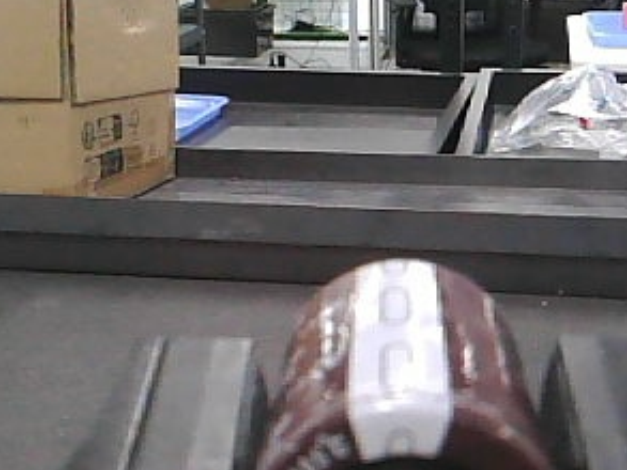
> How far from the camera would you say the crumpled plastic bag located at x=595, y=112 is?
Approximately 1.481 meters.
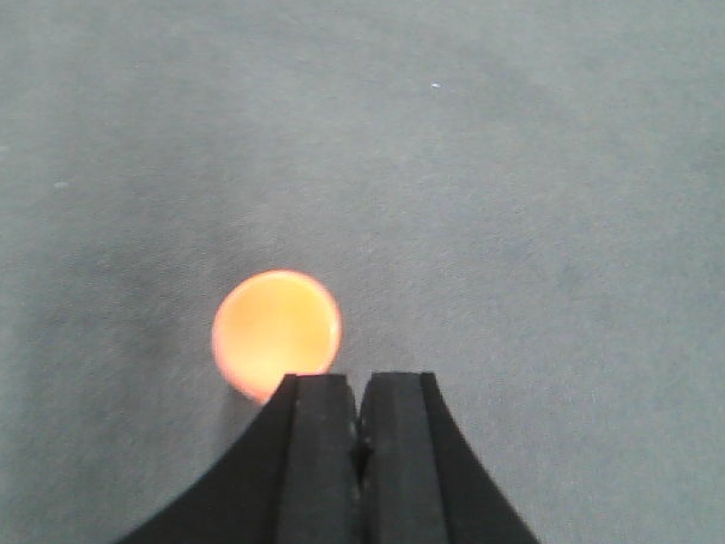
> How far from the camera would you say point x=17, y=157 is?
Approximately 0.306 meters.
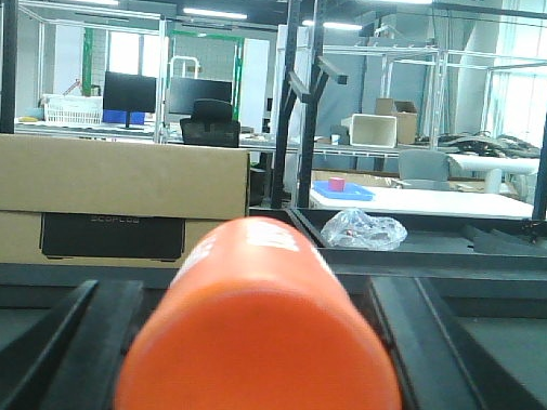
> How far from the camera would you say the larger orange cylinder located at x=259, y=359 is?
Approximately 0.085 meters.
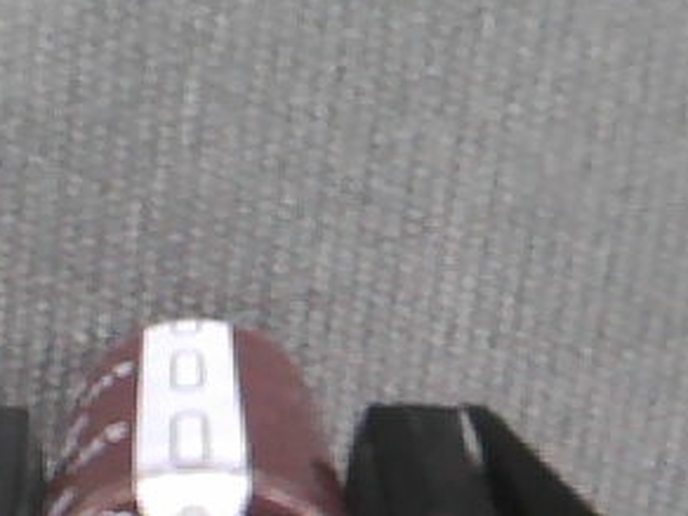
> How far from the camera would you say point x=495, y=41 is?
Approximately 0.127 meters.
